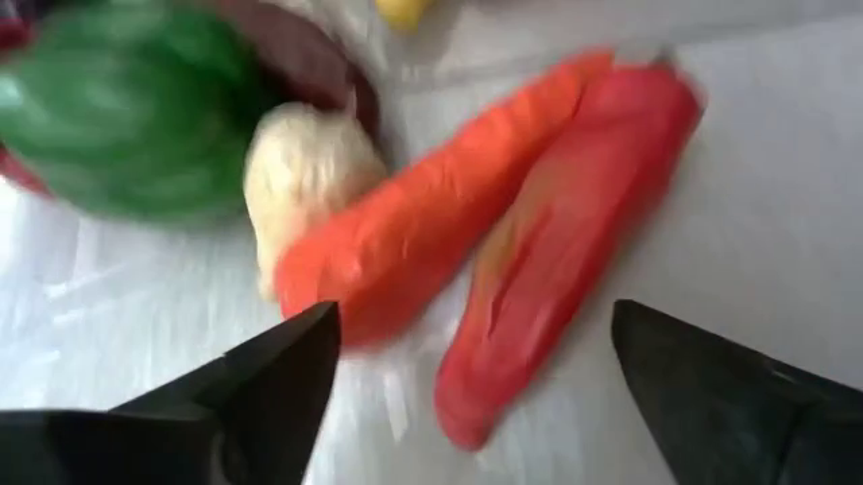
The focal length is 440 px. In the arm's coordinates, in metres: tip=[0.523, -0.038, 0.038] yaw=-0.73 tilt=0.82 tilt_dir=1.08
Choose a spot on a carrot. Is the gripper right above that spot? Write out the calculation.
Carrot: at (432, 202)
Where the gripper would land: (479, 328)
Error right in the picture ≈ -0.011 m
Error up in the picture ≈ 0.037 m
Picture right, in the arm's axes = (cos(yaw), sin(yaw)) = (cos(-0.73), sin(-0.73)) = (0.745, -0.667)
Picture up, in the arm's axes = (-sin(yaw), cos(yaw)) = (0.667, 0.745)
Move = error right × picture right + error up × picture up = -0.011 × (0.745, -0.667) + 0.037 × (0.667, 0.745) = (0.016, 0.035) m
Target = tip + move = (0.523, -0.038) + (0.016, 0.035) = (0.539, -0.003) m
Length of the move = √(0.016² + 0.035²) = 0.038 m
Lined up (within 0.02 m)? 0.038 ≥ 0.02, so no
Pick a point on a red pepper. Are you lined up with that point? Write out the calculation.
Red pepper: at (567, 243)
Where the gripper would land: (479, 328)
Error right in the picture ≈ 0.024 m
Error up in the picture ≈ 0.019 m
Picture right, in the arm's axes = (cos(yaw), sin(yaw)) = (cos(-0.73), sin(-0.73)) = (0.745, -0.667)
Picture up, in the arm's axes = (-sin(yaw), cos(yaw)) = (0.667, 0.745)
Move = error right × picture right + error up × picture up = 0.024 × (0.745, -0.667) + 0.019 × (0.667, 0.745) = (0.031, -0.002) m
Target = tip + move = (0.523, -0.038) + (0.031, -0.002) = (0.554, -0.040) m
Length of the move = √(0.031² + (-0.002)²) = 0.031 m
Lined up (within 0.02 m)? 0.031 ≥ 0.02, so no
